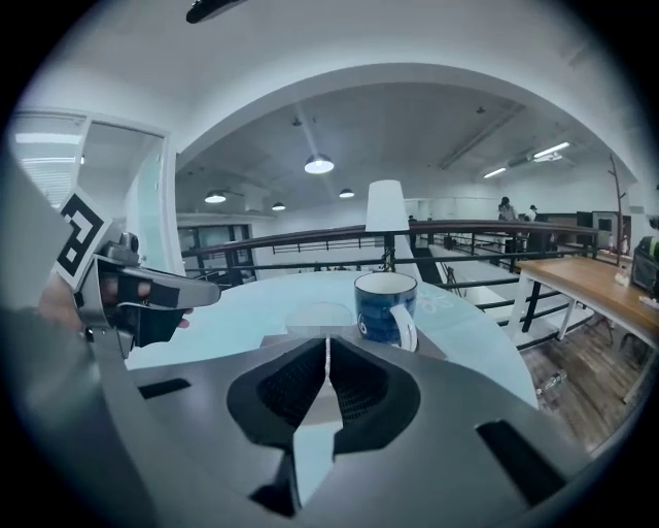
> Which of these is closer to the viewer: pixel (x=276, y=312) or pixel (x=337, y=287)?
Pixel (x=276, y=312).
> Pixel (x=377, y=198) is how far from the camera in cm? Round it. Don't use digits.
Forty-nine centimetres.
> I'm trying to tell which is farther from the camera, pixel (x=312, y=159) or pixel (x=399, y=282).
Pixel (x=312, y=159).
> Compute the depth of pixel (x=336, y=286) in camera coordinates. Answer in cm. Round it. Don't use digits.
Sixty-one centimetres.
